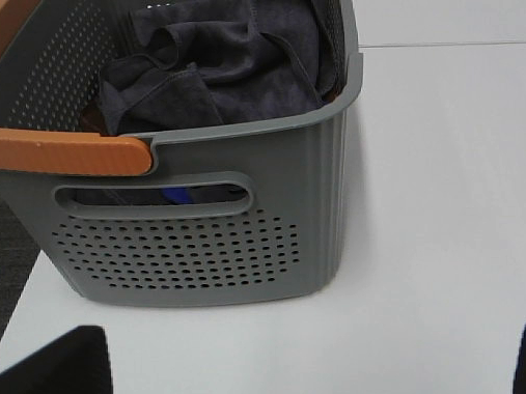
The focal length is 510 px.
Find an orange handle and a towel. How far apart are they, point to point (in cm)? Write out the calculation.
Orange handle: at (68, 155), depth: about 27.9 cm
Towel: at (218, 62), depth: about 53.5 cm
Offset in the image plane: about 13.6 cm
Depth offset = 53.5 - 27.9 = 25.6 cm
Straight-line distance = sqrt(offset in the image plane^2 + depth offset^2) = sqrt(13.6^2 + 25.6^2) = 29.0 cm
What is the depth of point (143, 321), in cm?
42.1
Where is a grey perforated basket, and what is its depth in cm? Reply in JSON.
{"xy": [203, 254], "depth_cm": 36.5}
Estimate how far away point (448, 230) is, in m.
0.47
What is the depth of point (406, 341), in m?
0.40
